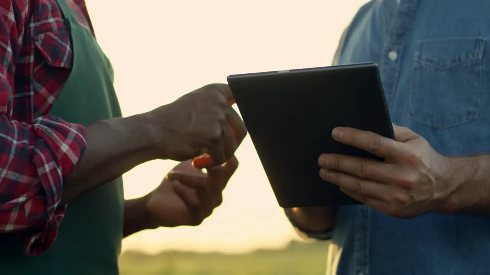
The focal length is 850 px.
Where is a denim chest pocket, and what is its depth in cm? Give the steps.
Position in the image: (446, 81)
Edges: (435, 128), (458, 38)
Apparent span = √((458 − 435)² + (128 − 38)²) = 93 px
True span ≈ 13.5 cm
Distance = focal length × true span ÷ apparent span = 850 × 13.5 ÷ 93 = 123.4 cm
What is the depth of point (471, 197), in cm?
115.7
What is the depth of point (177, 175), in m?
1.360
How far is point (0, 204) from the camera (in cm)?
99.5
